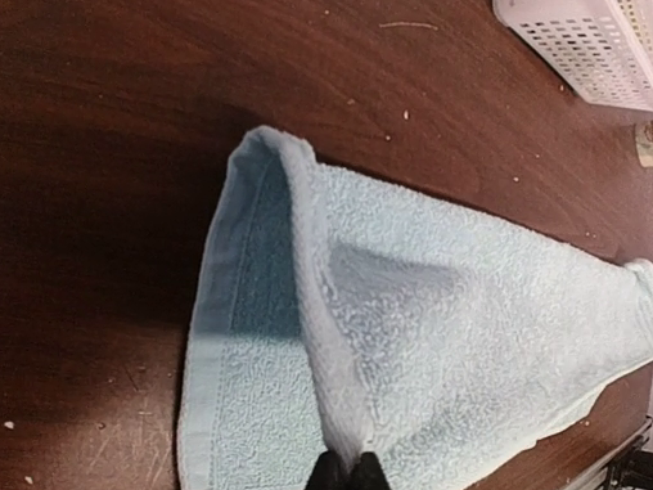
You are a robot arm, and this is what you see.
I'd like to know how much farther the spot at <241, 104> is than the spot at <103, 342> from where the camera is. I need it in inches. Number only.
1.4
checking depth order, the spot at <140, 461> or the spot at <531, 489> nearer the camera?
spot at <140, 461>
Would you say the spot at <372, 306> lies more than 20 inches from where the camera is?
No.
